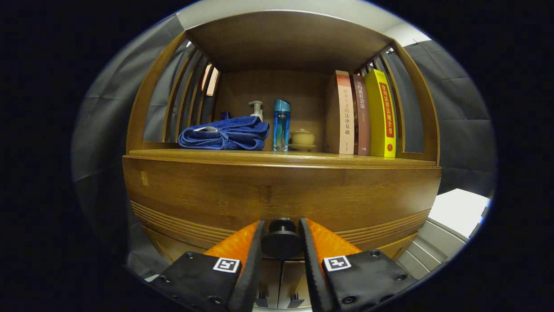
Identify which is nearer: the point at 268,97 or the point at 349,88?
the point at 349,88

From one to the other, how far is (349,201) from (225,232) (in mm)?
154

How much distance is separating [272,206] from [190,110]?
40.2cm

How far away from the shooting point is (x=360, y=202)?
150 millimetres

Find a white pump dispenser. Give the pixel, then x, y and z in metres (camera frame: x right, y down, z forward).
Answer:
(256, 109), at (-0.072, -0.190, 0.496)

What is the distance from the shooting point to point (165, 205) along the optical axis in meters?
0.152

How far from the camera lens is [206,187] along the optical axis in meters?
0.151

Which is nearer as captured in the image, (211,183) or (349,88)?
(211,183)

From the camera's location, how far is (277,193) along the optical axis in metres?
0.150

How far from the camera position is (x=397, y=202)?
5.88 inches

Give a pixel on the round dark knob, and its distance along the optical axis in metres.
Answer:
(282,241), 0.111 metres

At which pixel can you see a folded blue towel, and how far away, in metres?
(225, 133), 0.260 metres

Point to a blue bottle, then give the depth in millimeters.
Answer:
[281,125], 476 millimeters

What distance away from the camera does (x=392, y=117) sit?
0.275 m

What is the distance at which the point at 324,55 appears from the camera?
384mm

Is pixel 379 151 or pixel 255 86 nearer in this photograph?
pixel 379 151

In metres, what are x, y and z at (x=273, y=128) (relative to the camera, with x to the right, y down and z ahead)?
(-0.011, -0.107, 0.493)

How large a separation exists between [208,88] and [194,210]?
502mm

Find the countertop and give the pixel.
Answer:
(281, 156)

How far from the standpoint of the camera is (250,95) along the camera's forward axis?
526 millimetres

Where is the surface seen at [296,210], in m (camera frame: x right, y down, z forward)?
(0.021, 0.067, 0.149)

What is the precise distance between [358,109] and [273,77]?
36.9 cm

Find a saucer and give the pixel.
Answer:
(303, 146)
